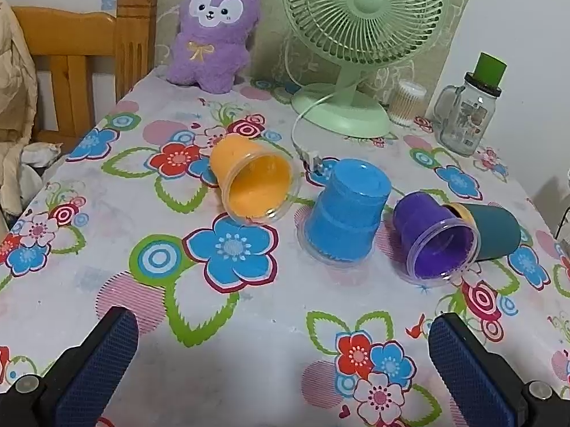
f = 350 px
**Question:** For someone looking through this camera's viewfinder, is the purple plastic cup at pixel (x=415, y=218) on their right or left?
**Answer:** right

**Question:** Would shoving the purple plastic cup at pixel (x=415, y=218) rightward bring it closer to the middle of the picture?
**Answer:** no

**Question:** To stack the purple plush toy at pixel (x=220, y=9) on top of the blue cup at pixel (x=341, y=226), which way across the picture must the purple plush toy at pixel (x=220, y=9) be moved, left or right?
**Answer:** right

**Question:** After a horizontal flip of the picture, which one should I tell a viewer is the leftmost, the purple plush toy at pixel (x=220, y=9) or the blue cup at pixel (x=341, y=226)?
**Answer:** the blue cup

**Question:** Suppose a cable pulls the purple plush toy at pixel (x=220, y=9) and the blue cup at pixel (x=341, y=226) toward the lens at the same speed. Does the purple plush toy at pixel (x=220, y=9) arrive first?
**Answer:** no

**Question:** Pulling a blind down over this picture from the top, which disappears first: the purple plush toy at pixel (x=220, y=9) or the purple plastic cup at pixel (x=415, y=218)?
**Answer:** the purple plush toy

